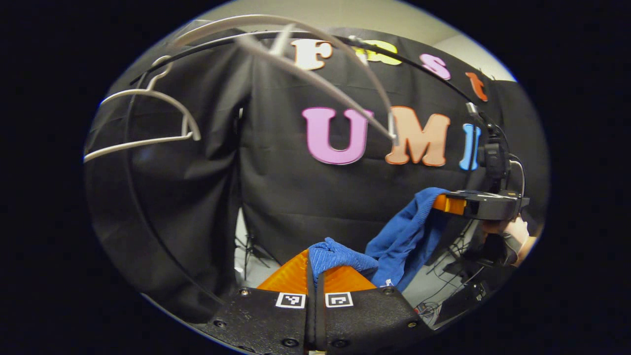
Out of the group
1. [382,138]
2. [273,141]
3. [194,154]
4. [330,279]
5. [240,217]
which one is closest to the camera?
[330,279]

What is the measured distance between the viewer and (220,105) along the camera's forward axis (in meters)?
0.559

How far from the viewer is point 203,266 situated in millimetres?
456

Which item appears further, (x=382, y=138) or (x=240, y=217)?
(x=240, y=217)

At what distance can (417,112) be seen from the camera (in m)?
0.540

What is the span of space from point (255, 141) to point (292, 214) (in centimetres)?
46.5

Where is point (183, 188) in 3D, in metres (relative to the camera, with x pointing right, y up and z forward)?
(-0.488, -0.037, 0.430)

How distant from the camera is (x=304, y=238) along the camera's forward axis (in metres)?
0.804

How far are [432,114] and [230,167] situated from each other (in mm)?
1023

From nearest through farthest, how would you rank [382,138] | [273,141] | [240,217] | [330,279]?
[330,279] → [382,138] → [273,141] → [240,217]

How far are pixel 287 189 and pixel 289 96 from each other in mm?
523

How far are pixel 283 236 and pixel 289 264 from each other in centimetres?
79.5

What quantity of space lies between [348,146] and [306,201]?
1.151 feet

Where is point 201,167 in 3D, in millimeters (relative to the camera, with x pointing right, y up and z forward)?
(-460, 57, 518)

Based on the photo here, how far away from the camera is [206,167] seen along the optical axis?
1.783 feet

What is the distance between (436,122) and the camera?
52.5cm

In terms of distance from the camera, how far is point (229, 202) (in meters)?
0.717

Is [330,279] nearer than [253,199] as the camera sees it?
Yes

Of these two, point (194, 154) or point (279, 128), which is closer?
point (194, 154)

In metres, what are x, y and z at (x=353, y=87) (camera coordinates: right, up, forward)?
(0.171, 0.475, 0.582)

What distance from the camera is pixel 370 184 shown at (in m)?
0.674

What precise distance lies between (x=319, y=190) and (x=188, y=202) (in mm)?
577

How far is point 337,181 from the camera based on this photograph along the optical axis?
0.702 metres
